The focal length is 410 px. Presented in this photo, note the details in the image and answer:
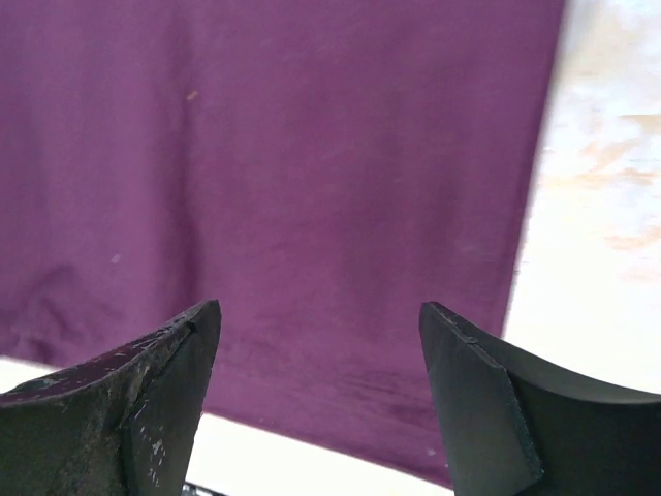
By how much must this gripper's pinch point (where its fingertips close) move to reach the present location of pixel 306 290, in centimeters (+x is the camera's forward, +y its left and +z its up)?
(11.8, 1.2, -0.6)

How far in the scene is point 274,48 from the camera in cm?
24.4

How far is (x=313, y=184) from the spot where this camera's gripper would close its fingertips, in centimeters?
12.1

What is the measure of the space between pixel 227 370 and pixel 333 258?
120 millimetres

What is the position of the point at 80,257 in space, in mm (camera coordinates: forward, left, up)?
(317, 198, -5)

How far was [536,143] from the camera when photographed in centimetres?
21.3

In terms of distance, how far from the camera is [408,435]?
26.5 centimetres

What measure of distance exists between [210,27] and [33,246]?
231 millimetres

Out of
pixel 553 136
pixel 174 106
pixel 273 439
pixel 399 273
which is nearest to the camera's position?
pixel 553 136

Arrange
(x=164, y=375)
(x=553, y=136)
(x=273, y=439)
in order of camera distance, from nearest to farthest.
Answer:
1. (x=164, y=375)
2. (x=553, y=136)
3. (x=273, y=439)

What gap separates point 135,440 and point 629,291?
240 millimetres

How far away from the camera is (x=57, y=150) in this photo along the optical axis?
305mm

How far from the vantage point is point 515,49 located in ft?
0.680

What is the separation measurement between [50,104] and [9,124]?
1.78 inches

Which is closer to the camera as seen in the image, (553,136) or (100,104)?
(553,136)

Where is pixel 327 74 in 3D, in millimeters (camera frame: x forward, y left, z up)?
(237, 1, 104)

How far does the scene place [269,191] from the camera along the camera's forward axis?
262 millimetres

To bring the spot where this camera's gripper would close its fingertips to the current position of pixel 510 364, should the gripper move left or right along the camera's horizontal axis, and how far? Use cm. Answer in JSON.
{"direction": "right", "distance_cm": 4.2}

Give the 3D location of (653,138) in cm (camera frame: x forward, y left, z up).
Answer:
(19.9, -16.0, 5.6)

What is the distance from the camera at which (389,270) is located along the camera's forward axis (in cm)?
24.8

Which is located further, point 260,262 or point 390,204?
point 260,262

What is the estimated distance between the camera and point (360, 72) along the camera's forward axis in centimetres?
23.2

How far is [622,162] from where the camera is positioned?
20.4 centimetres

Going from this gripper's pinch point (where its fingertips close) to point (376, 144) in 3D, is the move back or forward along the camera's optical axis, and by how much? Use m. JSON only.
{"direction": "forward", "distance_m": 0.088}

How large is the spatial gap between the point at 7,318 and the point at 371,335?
0.325 m

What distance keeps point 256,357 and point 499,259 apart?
0.174 metres

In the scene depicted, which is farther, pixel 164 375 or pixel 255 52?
pixel 255 52
